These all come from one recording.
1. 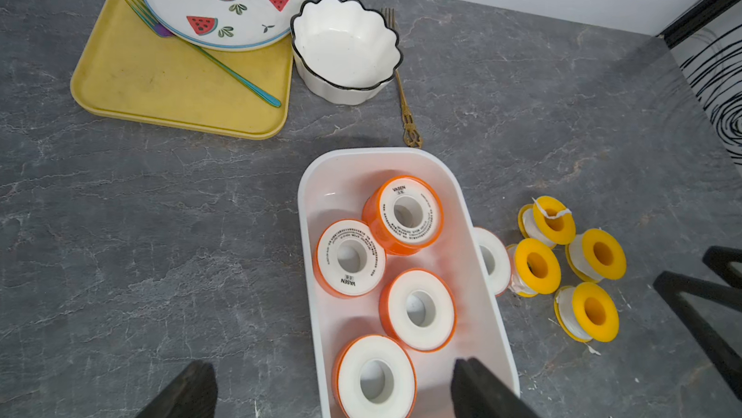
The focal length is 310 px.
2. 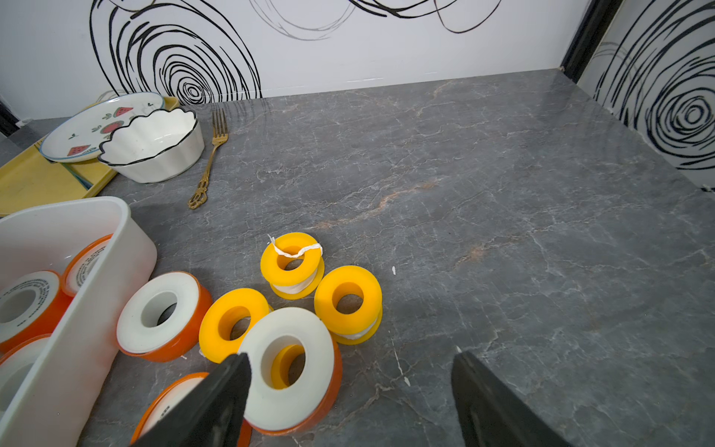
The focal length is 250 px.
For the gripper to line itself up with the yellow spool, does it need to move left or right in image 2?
Left
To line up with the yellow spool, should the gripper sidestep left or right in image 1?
Right
